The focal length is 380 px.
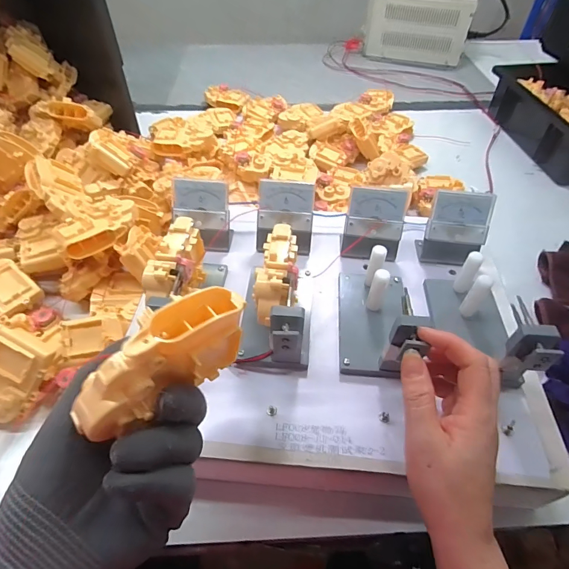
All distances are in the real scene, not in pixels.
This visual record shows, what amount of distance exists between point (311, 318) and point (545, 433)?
22.7 cm

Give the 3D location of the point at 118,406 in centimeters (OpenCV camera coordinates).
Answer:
(-8.4, 6.2, 19.0)

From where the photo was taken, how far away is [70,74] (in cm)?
63.7

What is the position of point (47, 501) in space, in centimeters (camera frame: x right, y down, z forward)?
(-11.7, 10.7, 18.6)

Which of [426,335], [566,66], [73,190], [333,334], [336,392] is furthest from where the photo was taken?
[566,66]

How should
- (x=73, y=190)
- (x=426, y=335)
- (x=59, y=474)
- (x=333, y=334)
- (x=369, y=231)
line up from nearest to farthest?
(x=59, y=474) < (x=426, y=335) < (x=333, y=334) < (x=369, y=231) < (x=73, y=190)

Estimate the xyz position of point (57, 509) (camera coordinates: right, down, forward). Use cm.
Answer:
(-11.2, 11.1, 18.6)

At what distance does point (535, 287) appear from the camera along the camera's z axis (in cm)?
53.7

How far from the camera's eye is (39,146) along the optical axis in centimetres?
55.3

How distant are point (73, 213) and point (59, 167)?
0.248 ft

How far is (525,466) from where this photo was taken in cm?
30.9

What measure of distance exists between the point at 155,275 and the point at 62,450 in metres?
0.15

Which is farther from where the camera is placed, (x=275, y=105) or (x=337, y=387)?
(x=275, y=105)

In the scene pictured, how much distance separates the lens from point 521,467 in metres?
0.31

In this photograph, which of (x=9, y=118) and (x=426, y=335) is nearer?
(x=426, y=335)

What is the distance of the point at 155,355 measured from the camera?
0.19m

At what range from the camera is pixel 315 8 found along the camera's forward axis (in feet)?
6.79

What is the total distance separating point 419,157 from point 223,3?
214.6 cm

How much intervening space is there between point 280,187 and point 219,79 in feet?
2.27

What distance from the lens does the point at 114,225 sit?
1.434ft

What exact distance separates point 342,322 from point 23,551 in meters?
0.29

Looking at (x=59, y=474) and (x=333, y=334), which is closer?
(x=59, y=474)

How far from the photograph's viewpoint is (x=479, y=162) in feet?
2.37
